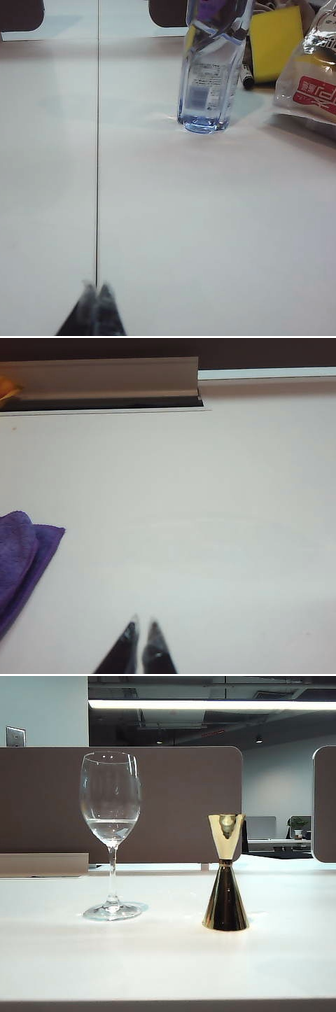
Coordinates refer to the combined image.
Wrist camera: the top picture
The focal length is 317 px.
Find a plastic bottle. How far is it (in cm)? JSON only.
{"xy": [212, 66], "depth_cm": 32.6}
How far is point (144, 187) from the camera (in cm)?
29.8
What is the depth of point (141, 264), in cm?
23.3
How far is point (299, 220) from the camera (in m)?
0.27
